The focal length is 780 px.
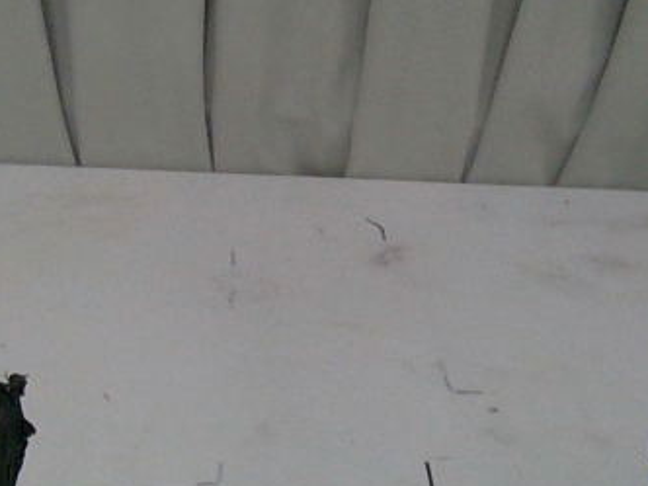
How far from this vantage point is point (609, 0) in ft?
2.054

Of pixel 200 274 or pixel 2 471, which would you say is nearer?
pixel 2 471

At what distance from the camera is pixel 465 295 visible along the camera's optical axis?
58.2 cm

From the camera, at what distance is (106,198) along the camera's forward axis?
65.6cm

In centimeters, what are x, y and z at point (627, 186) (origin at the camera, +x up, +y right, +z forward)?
(5.2, 27.6, 73.4)

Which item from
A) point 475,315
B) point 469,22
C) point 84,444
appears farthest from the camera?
point 469,22

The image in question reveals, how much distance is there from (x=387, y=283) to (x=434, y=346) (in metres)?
0.073

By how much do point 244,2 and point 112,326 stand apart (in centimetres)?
27.3

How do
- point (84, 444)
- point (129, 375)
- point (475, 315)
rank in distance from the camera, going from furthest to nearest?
point (475, 315), point (129, 375), point (84, 444)

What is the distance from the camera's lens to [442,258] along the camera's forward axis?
621 millimetres

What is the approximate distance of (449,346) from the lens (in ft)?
1.747

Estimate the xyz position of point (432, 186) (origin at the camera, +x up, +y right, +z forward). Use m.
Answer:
(0.052, 0.098, 0.721)

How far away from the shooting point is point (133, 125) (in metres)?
0.668

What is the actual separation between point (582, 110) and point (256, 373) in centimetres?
38.2

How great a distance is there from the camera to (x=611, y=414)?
49.0 cm

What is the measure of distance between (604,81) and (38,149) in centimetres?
49.2

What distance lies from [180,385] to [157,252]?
14.8 centimetres

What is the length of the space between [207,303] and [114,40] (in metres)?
0.234

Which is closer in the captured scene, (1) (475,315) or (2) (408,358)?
(2) (408,358)

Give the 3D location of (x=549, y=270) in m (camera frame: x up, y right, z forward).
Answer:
(-0.021, 0.174, 0.621)

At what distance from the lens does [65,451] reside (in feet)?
1.383

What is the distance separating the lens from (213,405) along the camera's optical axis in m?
0.465
